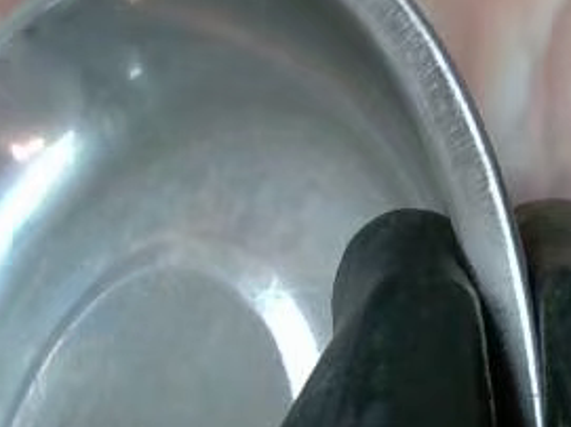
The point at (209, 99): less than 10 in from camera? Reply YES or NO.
YES
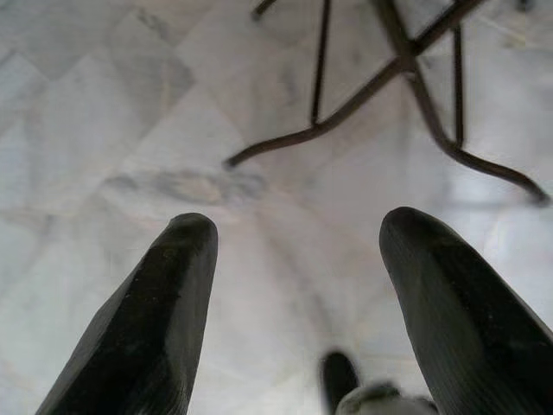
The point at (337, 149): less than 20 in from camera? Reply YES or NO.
NO
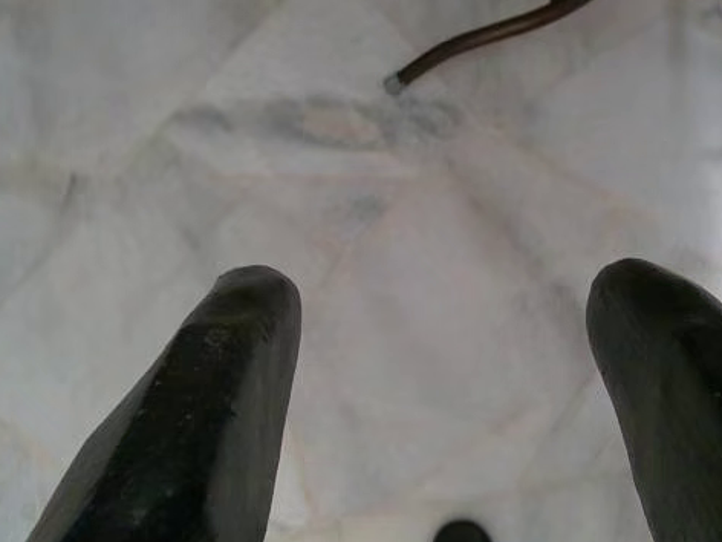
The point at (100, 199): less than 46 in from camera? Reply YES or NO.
YES
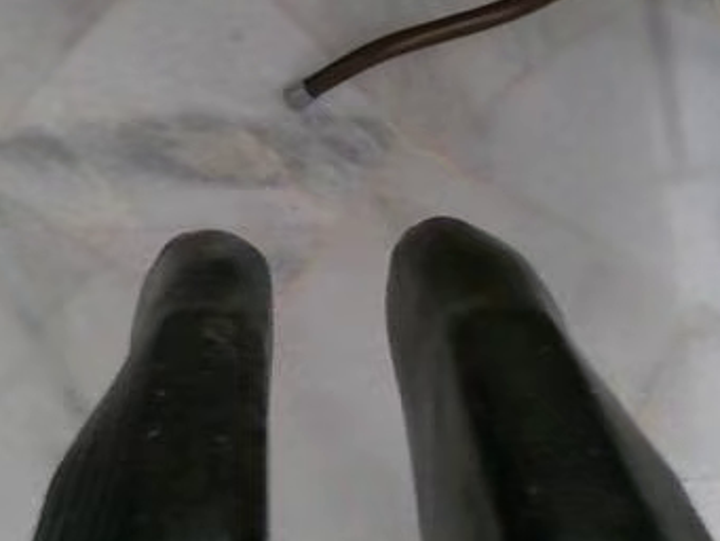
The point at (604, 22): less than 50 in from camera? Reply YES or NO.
YES
